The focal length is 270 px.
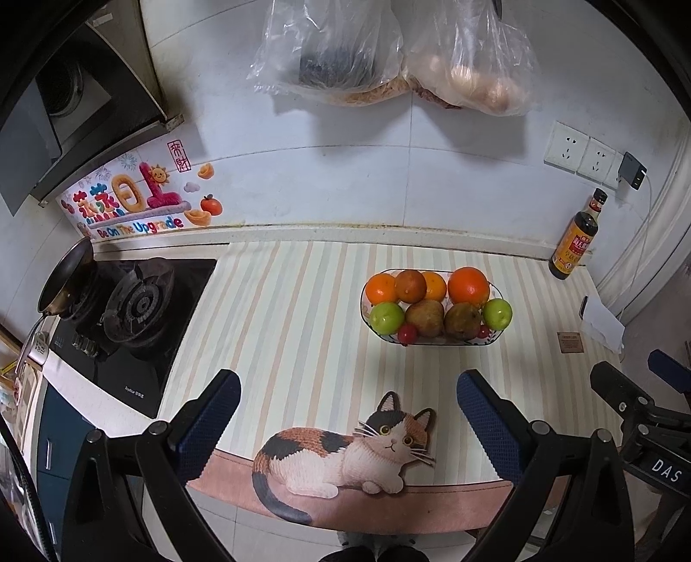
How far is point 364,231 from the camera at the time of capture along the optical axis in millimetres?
561

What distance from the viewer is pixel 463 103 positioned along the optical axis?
246 millimetres

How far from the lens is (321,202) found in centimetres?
52.3

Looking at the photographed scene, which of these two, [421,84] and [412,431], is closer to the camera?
[421,84]

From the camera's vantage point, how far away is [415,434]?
0.351 meters

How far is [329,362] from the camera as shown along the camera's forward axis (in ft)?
1.421

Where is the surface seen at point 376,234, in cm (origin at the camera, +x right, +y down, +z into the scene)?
(6.3, -12.7, 56.2)

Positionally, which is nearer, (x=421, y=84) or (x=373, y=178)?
(x=421, y=84)

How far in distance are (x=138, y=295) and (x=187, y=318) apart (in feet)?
0.621

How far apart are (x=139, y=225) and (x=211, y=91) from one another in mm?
515

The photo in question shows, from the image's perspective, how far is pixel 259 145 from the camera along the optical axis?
41.8 cm

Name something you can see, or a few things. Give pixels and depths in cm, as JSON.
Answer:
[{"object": "striped counter", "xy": [302, 311], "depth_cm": 49.3}, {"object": "oval fruit dish", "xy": [491, 339], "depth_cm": 40.5}]

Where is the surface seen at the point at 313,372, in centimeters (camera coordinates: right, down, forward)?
(-5.6, 13.0, 42.3)

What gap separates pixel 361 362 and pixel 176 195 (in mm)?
570

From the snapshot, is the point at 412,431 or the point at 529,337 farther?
the point at 529,337

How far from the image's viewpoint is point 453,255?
552 mm

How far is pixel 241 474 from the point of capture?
0.322 m

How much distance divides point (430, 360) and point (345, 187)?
35.4 cm
